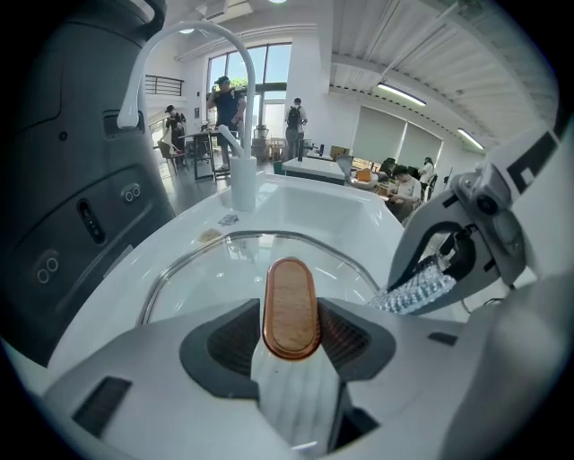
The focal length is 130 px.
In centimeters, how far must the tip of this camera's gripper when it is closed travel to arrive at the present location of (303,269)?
1.8

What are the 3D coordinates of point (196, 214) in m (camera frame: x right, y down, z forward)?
(-0.176, -0.027, 0.226)

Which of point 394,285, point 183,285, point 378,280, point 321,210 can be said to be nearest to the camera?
point 394,285

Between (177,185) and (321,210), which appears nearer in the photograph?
(321,210)

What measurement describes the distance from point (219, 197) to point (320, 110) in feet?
15.43

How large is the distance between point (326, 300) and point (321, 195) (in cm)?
41.1

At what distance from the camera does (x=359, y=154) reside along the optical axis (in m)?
3.70

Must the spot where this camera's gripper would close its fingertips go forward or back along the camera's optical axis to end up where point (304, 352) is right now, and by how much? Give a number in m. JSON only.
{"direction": "back", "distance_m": 0.036}

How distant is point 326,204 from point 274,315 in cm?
42.9

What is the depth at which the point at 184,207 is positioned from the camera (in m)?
1.47

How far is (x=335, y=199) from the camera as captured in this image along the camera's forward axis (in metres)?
0.46

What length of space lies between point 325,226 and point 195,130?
617.9 cm

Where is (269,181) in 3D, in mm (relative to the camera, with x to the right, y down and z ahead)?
(-72, -175, 476)

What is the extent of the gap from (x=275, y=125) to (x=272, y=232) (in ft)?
15.88

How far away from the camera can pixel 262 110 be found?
352.0 cm

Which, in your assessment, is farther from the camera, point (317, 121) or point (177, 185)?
point (317, 121)

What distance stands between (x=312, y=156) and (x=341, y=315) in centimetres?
217.2

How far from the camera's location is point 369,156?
366.4 centimetres

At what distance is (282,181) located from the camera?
489 mm

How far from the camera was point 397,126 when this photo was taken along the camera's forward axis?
2.94m

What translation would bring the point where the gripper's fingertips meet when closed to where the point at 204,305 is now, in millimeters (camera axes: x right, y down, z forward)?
(-106, 36, 19)

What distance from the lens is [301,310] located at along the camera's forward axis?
9.5cm

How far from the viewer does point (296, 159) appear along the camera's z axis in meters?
1.19

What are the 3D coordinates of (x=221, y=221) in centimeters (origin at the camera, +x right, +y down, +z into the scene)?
(-13.3, -1.3, 24.6)

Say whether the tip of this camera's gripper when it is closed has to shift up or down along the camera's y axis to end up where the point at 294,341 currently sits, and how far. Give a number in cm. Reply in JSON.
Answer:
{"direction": "down", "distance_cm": 2.5}

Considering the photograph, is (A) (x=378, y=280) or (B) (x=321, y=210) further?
(B) (x=321, y=210)

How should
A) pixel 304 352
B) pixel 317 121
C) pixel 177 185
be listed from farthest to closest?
pixel 317 121
pixel 177 185
pixel 304 352
